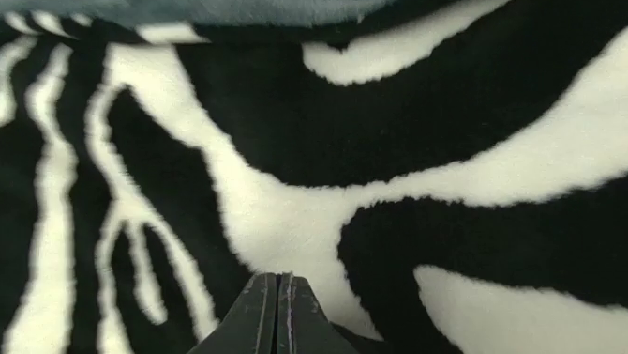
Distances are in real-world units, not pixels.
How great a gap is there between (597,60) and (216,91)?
0.128 meters

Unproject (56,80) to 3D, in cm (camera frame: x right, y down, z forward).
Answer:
(-10.8, -4.0, 25.0)

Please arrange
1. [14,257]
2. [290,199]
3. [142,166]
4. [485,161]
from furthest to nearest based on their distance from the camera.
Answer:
[14,257], [142,166], [290,199], [485,161]

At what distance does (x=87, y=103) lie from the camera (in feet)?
0.804

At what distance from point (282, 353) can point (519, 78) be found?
0.135m

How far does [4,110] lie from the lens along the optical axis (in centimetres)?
25.8

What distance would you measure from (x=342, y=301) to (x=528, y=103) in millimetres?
91

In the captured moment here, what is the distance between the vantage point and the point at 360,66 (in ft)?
0.701

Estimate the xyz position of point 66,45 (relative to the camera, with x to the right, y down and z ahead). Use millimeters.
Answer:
(-104, -55, 250)

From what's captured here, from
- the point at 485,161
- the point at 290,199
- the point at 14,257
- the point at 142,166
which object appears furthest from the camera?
the point at 14,257

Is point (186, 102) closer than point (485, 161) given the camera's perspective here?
No

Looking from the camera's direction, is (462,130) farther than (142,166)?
No

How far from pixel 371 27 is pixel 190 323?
0.449 ft

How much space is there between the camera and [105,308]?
0.258 metres

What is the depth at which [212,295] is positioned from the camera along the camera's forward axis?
0.782 feet

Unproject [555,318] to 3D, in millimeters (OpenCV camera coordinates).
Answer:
(79, 47, 200)

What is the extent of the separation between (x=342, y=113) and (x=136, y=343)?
0.137m

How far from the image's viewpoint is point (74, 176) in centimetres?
25.1

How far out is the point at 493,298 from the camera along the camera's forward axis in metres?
0.203

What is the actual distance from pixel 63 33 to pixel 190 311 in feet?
0.416

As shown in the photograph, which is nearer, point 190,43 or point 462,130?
point 462,130

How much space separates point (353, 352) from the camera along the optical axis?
0.304 feet

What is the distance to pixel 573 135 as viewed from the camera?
187 mm
